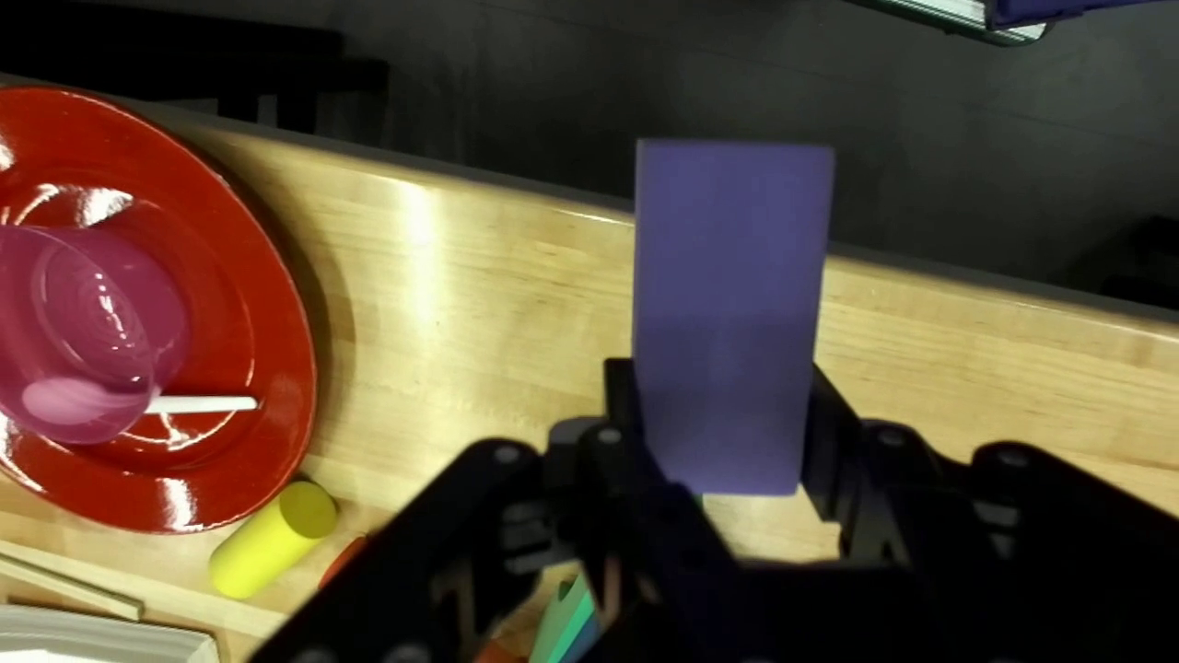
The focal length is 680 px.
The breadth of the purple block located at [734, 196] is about 3.7 centimetres.
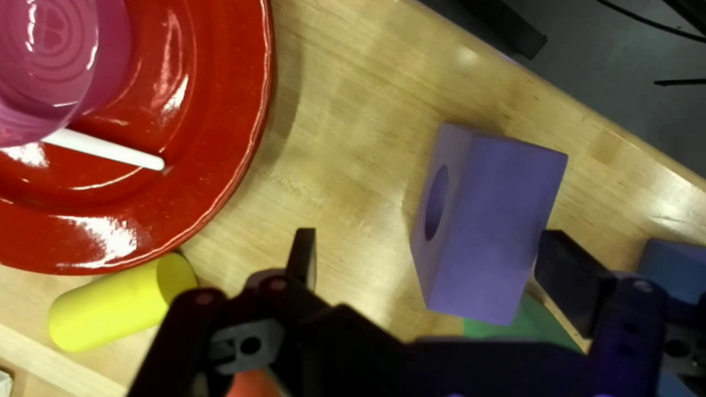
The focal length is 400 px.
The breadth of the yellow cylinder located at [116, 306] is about 3.6 centimetres.
